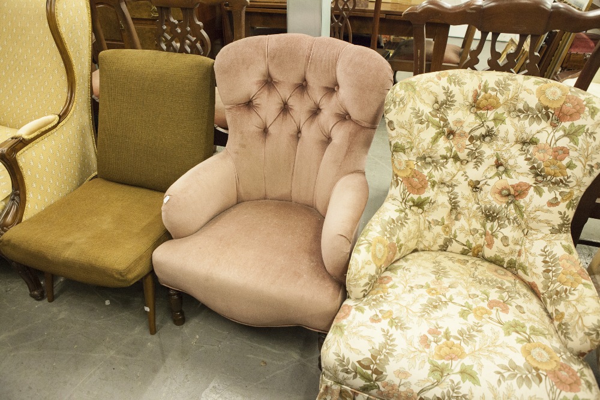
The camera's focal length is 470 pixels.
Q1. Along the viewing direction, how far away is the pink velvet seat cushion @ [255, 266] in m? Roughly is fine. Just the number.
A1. 1.4

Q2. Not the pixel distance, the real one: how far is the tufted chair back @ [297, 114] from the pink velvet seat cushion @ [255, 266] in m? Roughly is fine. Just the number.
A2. 0.5

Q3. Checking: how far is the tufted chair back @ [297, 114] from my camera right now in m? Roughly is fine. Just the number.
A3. 1.6

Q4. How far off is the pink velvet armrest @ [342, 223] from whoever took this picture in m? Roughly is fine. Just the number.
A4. 1.3

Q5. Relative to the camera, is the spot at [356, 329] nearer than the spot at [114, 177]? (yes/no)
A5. yes

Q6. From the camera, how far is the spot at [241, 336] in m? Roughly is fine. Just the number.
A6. 1.6

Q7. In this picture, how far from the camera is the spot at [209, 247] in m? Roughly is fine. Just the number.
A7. 1.4

